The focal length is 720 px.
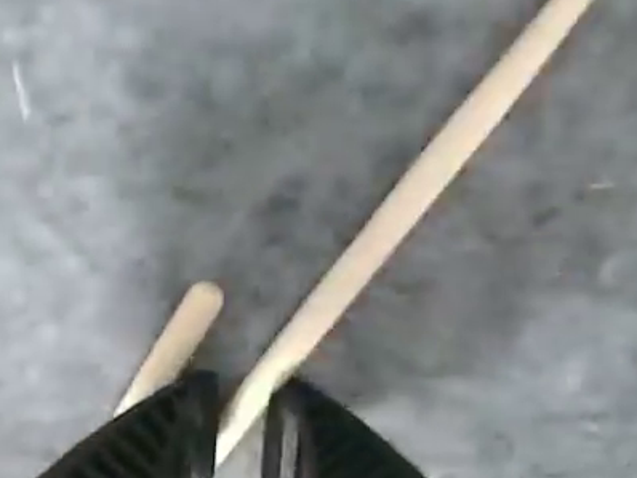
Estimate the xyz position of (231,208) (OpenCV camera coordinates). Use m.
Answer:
(-0.013, -0.005, 0.110)

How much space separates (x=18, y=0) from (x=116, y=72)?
0.016m

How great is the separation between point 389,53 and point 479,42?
0.040 ft

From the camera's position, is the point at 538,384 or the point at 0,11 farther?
the point at 538,384

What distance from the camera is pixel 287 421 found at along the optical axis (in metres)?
0.117

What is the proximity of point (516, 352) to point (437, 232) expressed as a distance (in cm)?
2.5

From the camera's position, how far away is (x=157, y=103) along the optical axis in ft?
0.342

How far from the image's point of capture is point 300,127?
106 mm

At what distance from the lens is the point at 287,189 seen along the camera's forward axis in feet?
0.357

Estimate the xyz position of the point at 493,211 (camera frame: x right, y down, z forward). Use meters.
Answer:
(0.026, -0.004, 0.111)

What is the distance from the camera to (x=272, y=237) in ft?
0.365

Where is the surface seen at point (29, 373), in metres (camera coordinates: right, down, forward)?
(-0.049, 0.023, 0.119)

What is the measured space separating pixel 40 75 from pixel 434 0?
56 millimetres

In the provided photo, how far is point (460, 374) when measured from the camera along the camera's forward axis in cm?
12.0

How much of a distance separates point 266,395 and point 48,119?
0.056 m

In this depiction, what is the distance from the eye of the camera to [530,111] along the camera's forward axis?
10.5 centimetres

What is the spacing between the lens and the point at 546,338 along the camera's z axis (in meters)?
0.117

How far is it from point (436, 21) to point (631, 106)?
0.099 ft

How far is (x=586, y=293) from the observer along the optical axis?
11.5 cm
